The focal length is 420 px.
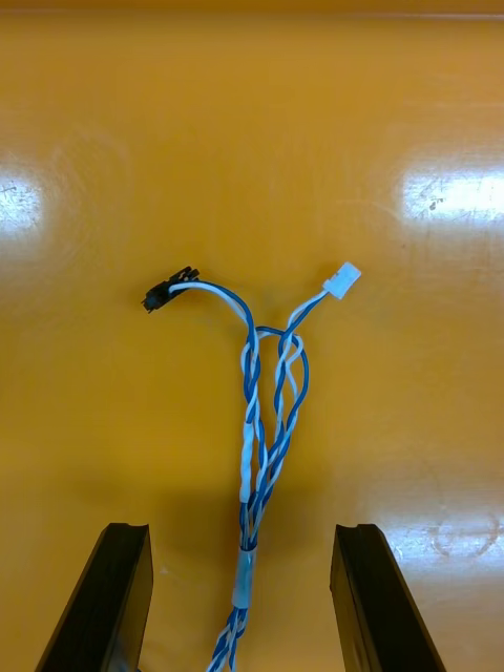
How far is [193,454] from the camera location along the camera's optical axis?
0.11m

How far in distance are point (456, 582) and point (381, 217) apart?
0.11m

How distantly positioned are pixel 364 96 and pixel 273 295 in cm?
5.1

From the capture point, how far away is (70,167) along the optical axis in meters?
0.10

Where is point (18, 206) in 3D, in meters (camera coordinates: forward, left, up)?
(0.099, 0.054, 0.031)

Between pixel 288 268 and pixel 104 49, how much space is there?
6.5 cm

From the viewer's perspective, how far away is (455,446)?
116 mm

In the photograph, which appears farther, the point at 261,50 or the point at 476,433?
the point at 476,433

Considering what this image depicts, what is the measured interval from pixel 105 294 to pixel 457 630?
5.85 inches

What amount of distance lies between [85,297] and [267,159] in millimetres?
56

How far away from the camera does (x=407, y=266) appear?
10.5 cm

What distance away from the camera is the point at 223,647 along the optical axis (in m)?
0.13

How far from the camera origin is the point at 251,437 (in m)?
0.11

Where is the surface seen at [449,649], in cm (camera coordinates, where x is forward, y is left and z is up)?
(13.2, -6.7, -10.1)

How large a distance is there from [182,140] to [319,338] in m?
0.06

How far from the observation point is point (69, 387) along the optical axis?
0.11 metres

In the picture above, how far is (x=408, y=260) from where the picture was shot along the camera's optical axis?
0.344 ft

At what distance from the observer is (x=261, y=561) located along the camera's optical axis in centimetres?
12.2

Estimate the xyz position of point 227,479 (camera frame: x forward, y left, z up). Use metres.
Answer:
(0.116, 0.004, -0.040)
